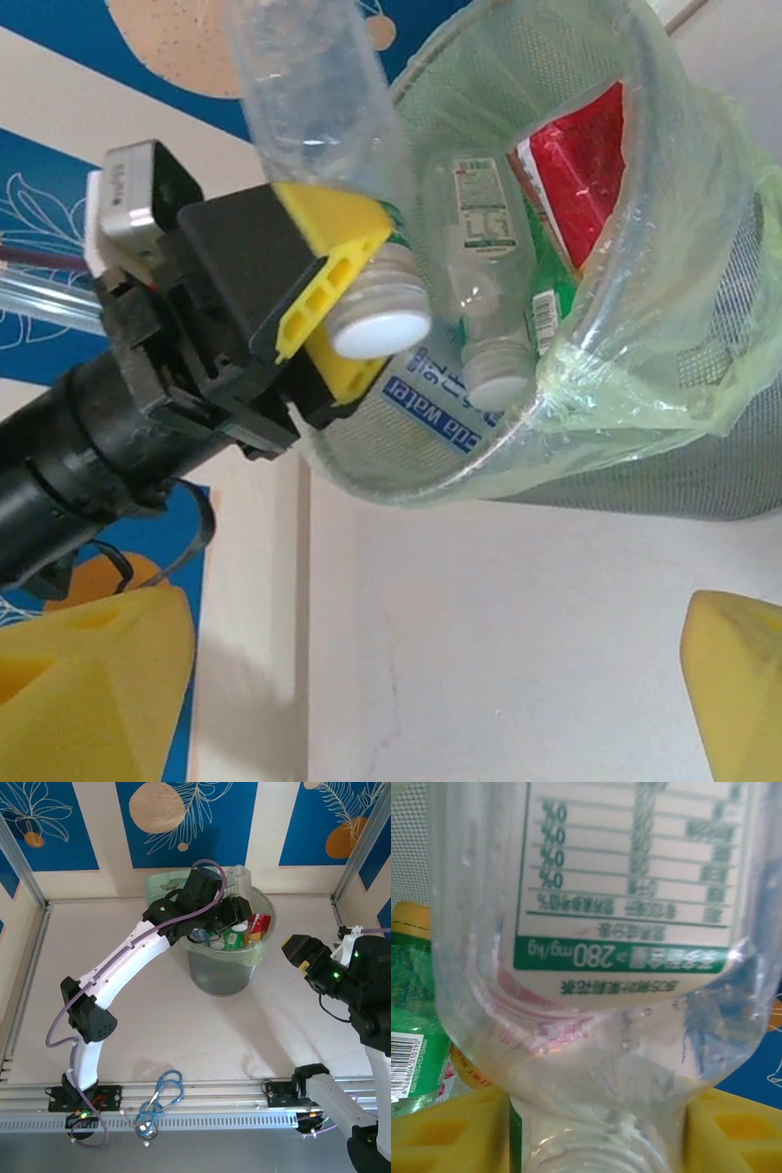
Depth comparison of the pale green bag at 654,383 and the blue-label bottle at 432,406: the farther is the blue-label bottle.
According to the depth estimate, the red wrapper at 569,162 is 9.4 in from the camera.
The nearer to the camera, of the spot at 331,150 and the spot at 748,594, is the spot at 331,150.
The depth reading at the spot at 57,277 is 36.2 in.
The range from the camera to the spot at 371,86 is 9.4 in.
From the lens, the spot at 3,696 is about 3.0 in away.
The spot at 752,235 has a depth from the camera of 10.4 in.
